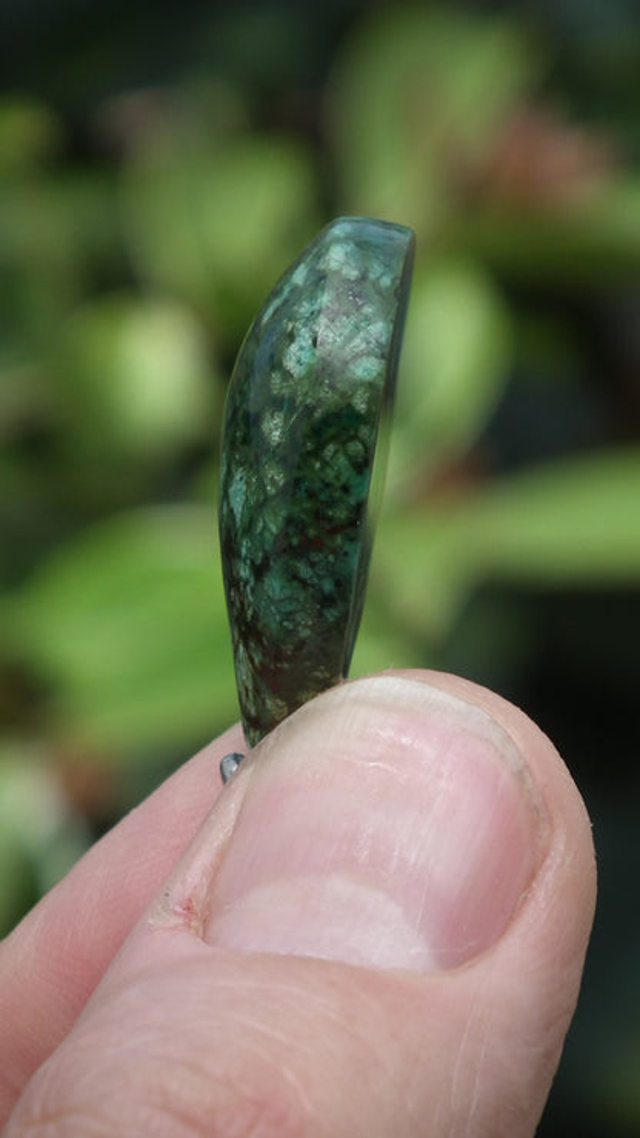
the pendant range from camera = 10.4 cm.
the pendant tip-to-tip length = 2.5 cm.
